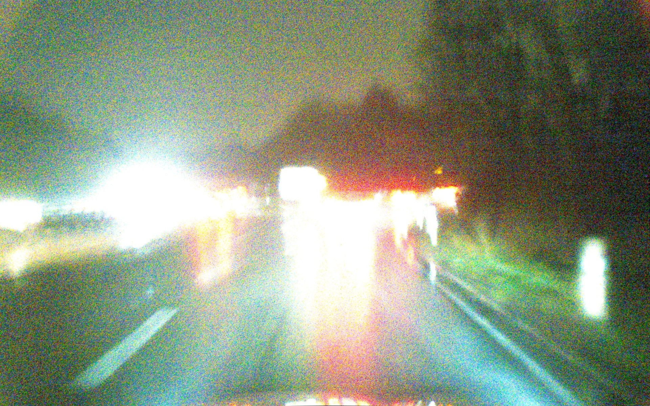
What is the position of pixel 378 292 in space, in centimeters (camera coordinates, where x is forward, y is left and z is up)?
(872, -77, -142)

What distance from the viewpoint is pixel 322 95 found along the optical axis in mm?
41499

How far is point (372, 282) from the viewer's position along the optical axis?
992 cm

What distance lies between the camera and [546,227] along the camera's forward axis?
48.7 ft

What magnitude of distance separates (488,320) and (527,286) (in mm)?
2308

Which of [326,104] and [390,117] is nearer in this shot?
[326,104]

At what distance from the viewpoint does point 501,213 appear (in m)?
18.7

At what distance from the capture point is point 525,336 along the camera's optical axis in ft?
20.1

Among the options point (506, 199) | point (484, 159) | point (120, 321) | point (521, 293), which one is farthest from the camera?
point (484, 159)

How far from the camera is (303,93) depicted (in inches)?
1638

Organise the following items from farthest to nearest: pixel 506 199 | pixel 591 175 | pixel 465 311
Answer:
pixel 506 199
pixel 591 175
pixel 465 311

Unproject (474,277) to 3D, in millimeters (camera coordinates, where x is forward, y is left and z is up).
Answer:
(10424, -2756, -1408)

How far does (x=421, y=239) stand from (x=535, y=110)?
18.7ft

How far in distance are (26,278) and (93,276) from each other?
1.18 metres

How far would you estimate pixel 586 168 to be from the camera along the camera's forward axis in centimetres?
1534

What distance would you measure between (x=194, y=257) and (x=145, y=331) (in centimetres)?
729

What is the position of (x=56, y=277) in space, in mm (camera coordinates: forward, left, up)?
(10540, 5289, -1441)

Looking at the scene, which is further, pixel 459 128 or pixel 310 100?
pixel 310 100

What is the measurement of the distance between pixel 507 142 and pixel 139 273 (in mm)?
14075

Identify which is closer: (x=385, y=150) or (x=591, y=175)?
(x=591, y=175)

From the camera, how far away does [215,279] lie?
9704 mm

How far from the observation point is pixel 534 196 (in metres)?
16.4

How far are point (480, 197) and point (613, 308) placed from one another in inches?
763
